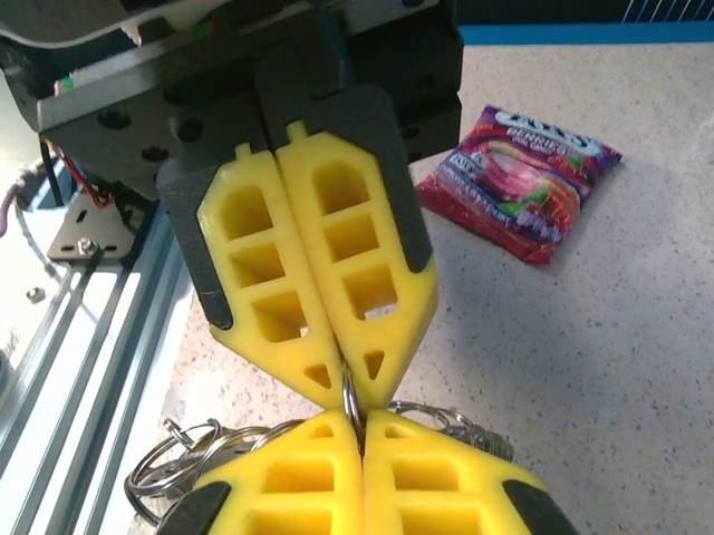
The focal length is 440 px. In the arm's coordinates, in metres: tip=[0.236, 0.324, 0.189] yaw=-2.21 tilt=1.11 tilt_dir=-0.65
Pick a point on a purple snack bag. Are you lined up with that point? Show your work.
Purple snack bag: pixel (519, 184)
Where the gripper would land if lowered straight down: (361, 534)
Offset right in the image ≈ 0.130 m
Offset up in the image ≈ 0.241 m
Image right, in the arm's axes = (cos(yaw), sin(yaw)) = (cos(-2.21), sin(-2.21)) = (-0.597, -0.803)
Image up, in the arm's axes = (-sin(yaw), cos(yaw)) = (0.803, -0.597)
Move = offset right · image right + offset up · image up = 0.130 · (-0.597, -0.803) + 0.241 · (0.803, -0.597) = (0.116, -0.248) m
New position = tip + move = (0.236, 0.324) + (0.116, -0.248) = (0.352, 0.076) m
Length of the move = √(0.116² + (-0.248)²) = 0.274 m
Lined up (within 0.02 m)? 0.274 ≥ 0.02, so no
